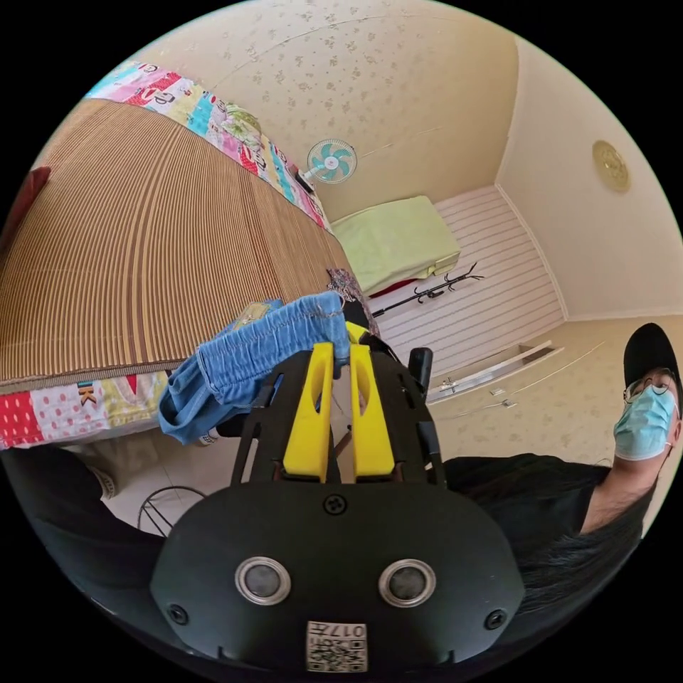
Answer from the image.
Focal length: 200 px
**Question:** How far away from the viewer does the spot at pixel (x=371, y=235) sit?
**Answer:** About 184 cm.

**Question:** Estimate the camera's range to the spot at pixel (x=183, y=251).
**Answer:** 25 cm or so.

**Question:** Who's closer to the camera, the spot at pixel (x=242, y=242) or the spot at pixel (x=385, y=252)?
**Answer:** That would be the spot at pixel (x=242, y=242).

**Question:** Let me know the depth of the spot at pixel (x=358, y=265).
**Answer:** It's roughly 190 cm from the lens.

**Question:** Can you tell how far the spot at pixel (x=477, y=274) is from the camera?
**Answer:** About 194 cm.

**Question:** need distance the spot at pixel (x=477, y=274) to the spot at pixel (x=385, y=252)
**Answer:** That's roughly 114 cm.

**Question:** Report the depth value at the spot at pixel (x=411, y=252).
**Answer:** Approximately 180 cm.

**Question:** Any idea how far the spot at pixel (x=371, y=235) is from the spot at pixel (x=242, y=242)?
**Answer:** Approximately 178 cm.

